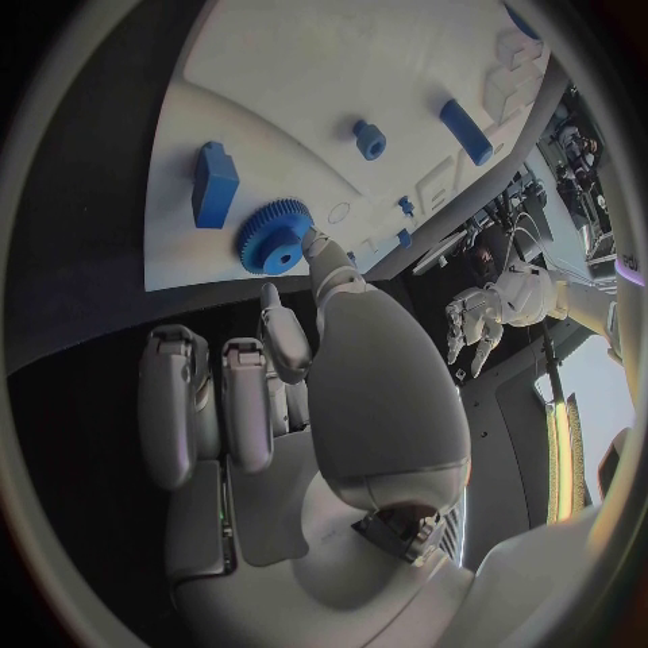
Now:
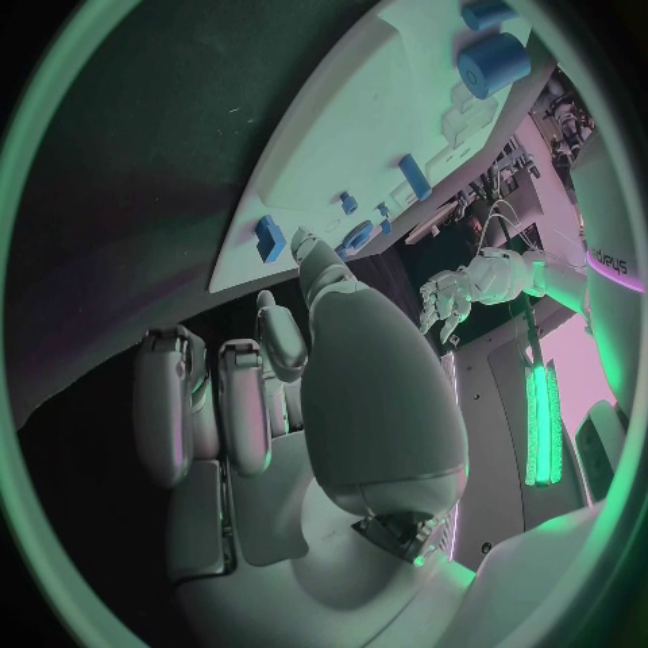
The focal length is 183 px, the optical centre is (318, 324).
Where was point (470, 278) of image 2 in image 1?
[501, 296]
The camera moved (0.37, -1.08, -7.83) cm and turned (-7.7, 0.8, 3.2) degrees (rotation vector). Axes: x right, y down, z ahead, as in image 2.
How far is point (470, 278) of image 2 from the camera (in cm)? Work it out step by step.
Match in image 1: (501, 296)
Lens distortion: too large to triangulate
Depth by eye ≈ 32.3 cm
